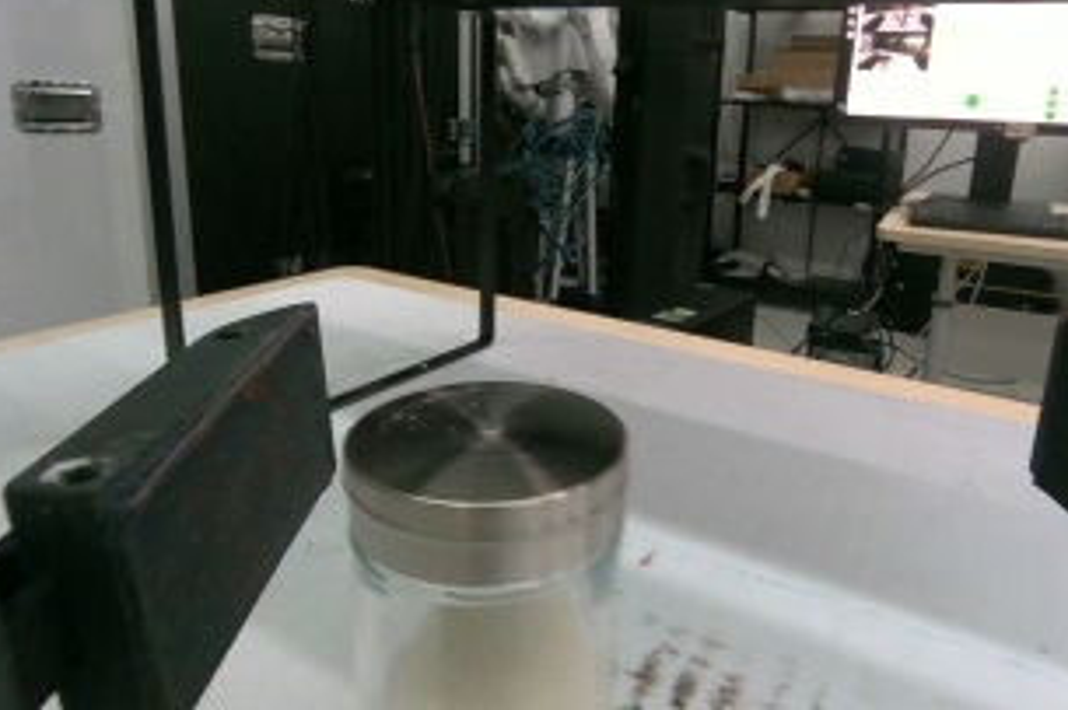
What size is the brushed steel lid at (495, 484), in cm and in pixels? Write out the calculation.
Real span ≈ 4.4 cm
Opposite edges: (344, 484), (625, 484)
Span in pixels = 625 − 344 = 281 px
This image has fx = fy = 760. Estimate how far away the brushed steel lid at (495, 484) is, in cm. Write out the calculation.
Distance = focal length × real span ÷ span in pixels = 760 × 4.4 ÷ 281 = 11.9 cm
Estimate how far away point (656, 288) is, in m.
2.52
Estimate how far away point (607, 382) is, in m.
0.43
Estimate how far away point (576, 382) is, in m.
0.43
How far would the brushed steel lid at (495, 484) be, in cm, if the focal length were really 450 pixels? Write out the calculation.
Distance = focal length × real span ÷ span in pixels = 450 × 4.4 ÷ 281 = 7.0 cm
